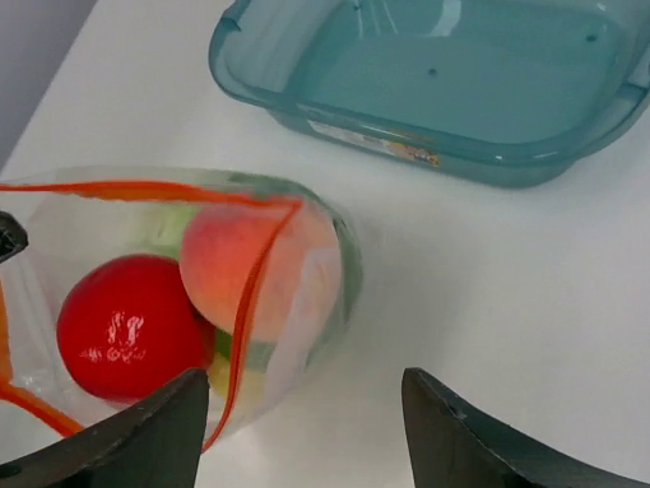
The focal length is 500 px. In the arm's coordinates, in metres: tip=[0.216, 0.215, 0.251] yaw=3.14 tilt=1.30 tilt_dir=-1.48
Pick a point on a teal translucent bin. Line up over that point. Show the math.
Teal translucent bin: at (496, 92)
Where the gripper would land: (417, 464)
Offset right in the image ≈ 0.097 m
Offset up in the image ≈ 0.307 m
Image right, in the arm's axes = (cos(yaw), sin(yaw)) = (cos(3.14), sin(3.14)) = (-1.000, 0.002)
Image up, in the arm's axes = (-sin(yaw), cos(yaw)) = (-0.002, -1.000)
Move = offset right · image right + offset up · image up = 0.097 · (-1.000, 0.002) + 0.307 · (-0.002, -1.000) = (-0.098, -0.307) m
New position = tip + move = (0.216, 0.215) + (-0.098, -0.307) = (0.118, -0.092) m
Distance to move = √((-0.098)² + (-0.307)²) = 0.322 m
Lined up before moving (within 0.02 m)? 0.322 ≥ 0.02, so no
